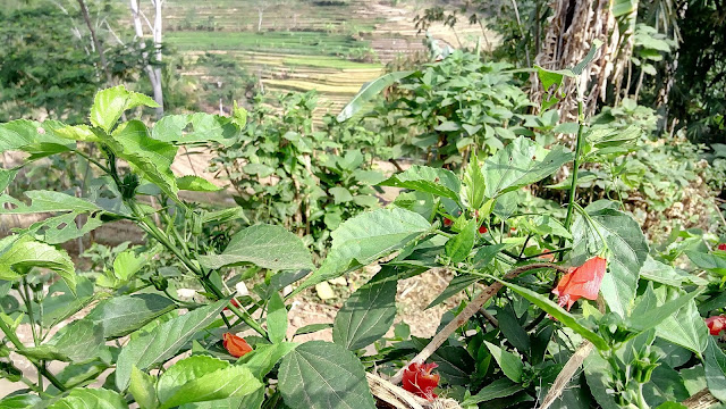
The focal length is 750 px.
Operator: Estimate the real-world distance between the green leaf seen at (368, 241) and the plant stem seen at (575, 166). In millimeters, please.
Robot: 222 mm
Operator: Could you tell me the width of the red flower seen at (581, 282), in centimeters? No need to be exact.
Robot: 4 cm
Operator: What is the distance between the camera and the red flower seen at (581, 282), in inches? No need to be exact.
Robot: 28 in
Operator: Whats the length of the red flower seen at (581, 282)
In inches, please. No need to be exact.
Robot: 2 in
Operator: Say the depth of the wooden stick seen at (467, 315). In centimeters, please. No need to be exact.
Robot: 74 cm
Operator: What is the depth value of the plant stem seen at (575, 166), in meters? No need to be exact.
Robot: 0.74 m
